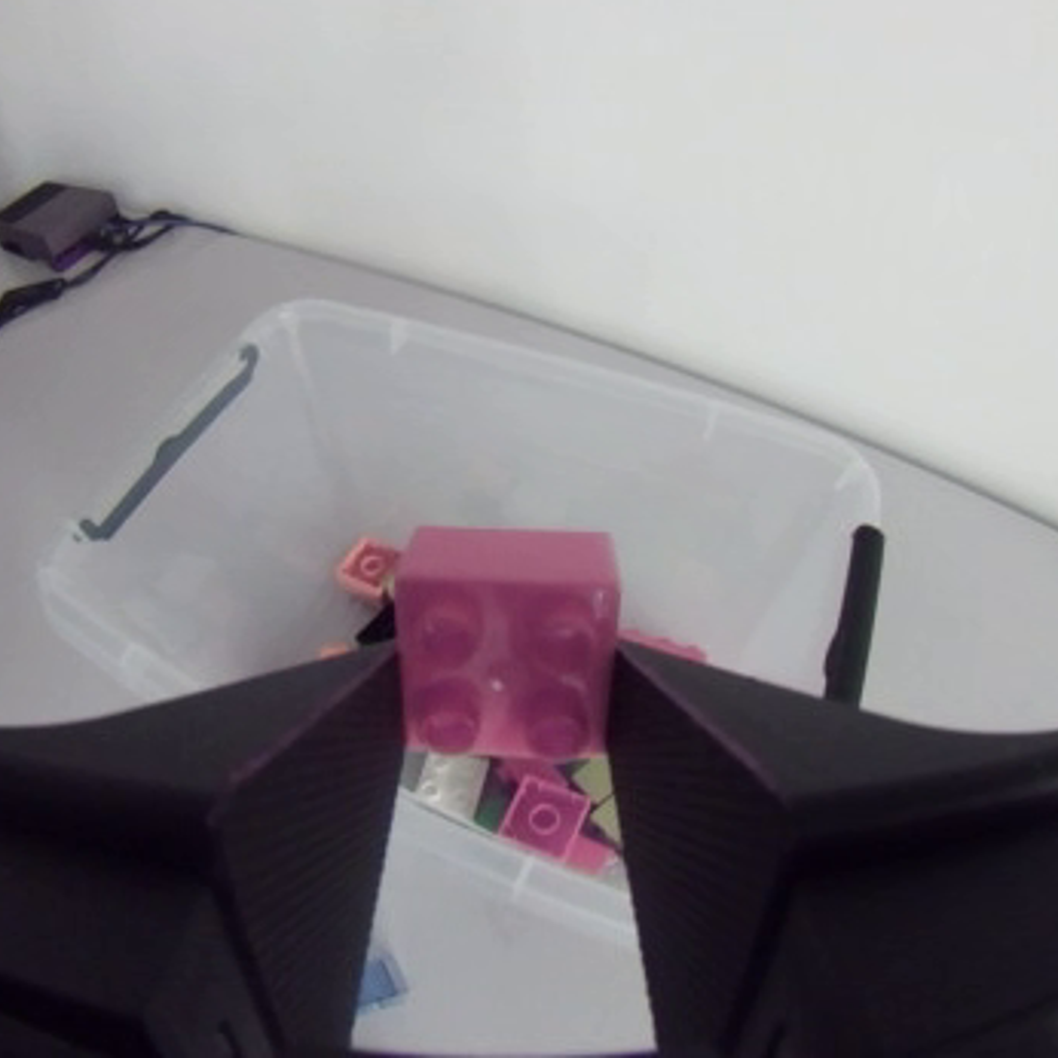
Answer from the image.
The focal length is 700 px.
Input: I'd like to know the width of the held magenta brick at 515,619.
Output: ~3 cm.
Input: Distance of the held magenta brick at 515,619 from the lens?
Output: ~9 cm.
